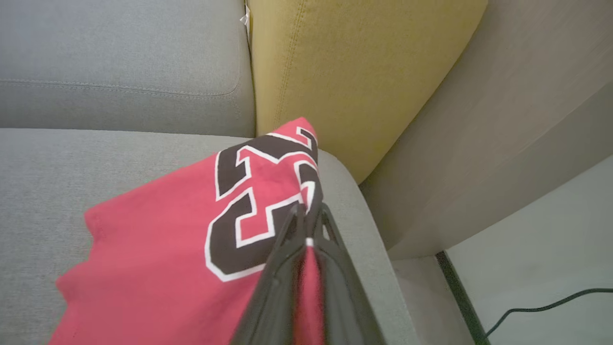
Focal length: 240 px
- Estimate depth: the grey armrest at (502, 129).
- Close to 350 millimetres.
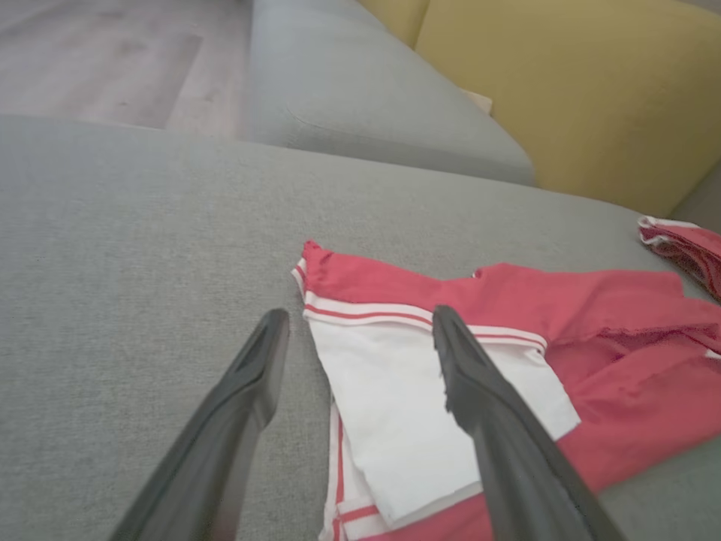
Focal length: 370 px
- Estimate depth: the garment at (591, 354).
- Close to 264 millimetres.
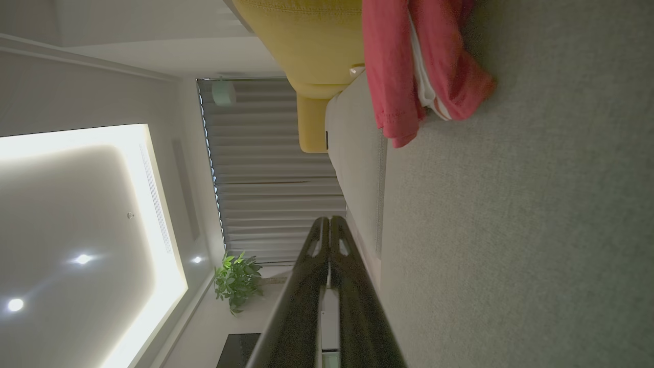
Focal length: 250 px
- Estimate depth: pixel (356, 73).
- Close to 870 millimetres.
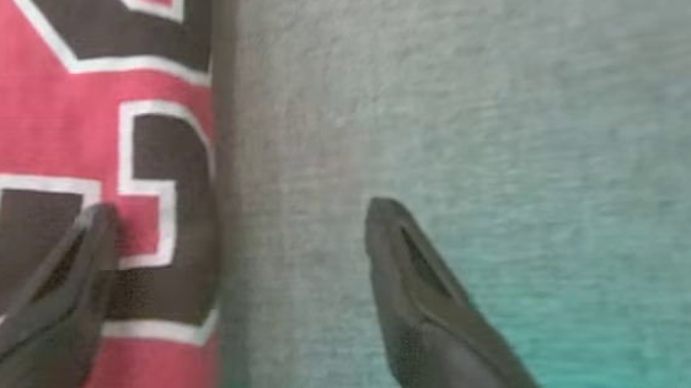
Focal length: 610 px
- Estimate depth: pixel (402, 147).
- Close to 114 millimetres.
